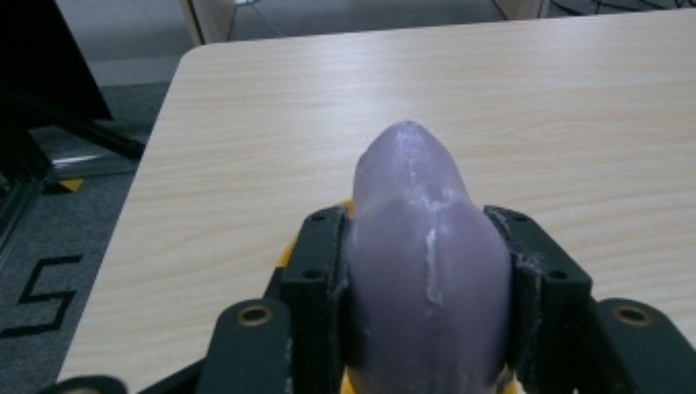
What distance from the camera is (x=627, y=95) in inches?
12.78

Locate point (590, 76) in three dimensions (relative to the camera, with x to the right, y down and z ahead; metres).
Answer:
(0.193, -0.096, 0.343)

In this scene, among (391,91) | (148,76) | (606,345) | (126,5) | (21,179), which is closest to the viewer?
(606,345)

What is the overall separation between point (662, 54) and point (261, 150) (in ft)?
1.129

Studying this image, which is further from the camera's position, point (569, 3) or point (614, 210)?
point (569, 3)

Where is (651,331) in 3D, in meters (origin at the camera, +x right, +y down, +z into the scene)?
(0.044, 0.019, 0.061)

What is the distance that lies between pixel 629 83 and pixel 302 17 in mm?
2012

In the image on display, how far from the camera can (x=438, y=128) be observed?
1.003ft

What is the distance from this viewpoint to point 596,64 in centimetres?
35.6

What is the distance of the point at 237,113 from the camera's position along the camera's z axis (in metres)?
0.328

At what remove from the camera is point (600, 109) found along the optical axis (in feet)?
1.025

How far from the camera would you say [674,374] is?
5.2 cm

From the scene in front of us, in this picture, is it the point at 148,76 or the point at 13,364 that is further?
the point at 148,76

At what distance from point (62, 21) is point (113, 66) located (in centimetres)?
73.5

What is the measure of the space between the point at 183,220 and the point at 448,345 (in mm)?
217

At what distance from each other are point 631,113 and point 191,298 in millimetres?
313

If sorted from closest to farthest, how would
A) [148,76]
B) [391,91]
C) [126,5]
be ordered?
[391,91] < [148,76] < [126,5]

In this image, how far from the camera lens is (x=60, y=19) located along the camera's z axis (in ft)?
3.465

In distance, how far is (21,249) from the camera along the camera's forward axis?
3.608ft

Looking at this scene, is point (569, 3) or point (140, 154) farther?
point (569, 3)

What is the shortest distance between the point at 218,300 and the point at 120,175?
3.908 ft

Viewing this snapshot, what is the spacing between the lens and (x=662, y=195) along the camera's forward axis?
25.1cm

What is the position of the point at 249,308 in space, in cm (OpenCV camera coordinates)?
(-1.6, 1.8, 7.2)
